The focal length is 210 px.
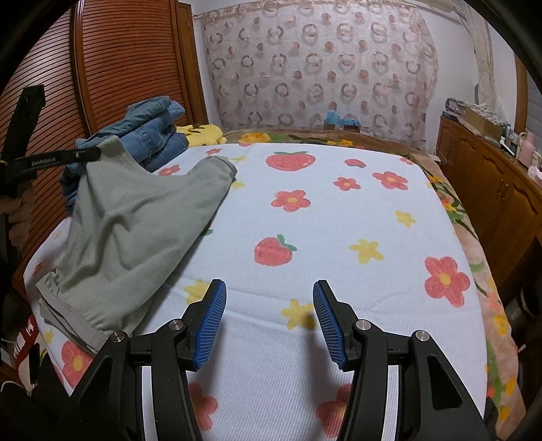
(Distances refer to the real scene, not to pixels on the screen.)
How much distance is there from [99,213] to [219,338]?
0.570ft

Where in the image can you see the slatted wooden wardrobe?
(118, 68)

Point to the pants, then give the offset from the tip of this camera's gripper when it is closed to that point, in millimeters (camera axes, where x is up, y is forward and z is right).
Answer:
[136,224], offset (44, 56, -135)

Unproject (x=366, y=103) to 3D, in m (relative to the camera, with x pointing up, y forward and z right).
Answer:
(1.166, 1.510, 0.892)

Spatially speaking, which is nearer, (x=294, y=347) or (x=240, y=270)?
(x=294, y=347)

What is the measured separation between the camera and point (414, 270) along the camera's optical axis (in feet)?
0.48

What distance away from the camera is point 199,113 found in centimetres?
138.6

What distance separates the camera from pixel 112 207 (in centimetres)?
17.7

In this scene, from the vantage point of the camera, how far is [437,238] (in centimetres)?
17.0

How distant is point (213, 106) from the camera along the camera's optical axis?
1.99 meters

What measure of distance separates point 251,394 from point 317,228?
0.15 meters

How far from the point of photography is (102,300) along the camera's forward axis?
11.6cm

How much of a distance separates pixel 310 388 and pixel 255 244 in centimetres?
12.9

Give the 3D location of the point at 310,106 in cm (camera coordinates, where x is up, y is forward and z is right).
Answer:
(118.2, 172.4, 39.7)

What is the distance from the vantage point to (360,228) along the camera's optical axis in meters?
0.19

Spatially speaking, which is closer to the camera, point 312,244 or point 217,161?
point 312,244

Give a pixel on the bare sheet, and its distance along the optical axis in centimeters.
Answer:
(339, 220), 20.4 centimeters

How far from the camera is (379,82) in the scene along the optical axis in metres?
1.33

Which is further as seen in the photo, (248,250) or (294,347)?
(248,250)
